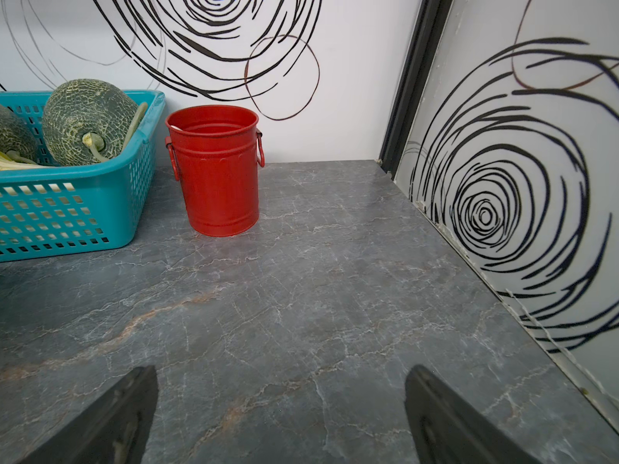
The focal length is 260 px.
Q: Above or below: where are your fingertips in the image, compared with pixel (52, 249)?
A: below
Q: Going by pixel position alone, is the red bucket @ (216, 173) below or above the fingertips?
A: above
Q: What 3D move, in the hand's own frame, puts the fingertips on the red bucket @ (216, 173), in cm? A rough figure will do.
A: 7 cm to the left, 2 cm up, 20 cm forward
